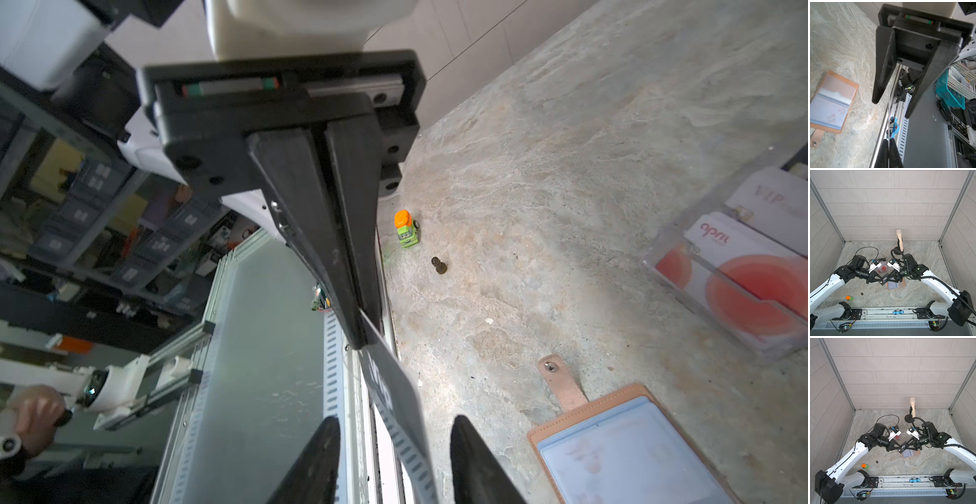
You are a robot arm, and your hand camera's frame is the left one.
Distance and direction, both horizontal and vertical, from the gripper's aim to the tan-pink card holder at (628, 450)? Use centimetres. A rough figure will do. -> right by 19 cm, down by 14 cm
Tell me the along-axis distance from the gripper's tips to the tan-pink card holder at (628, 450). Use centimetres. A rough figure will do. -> 8 cm
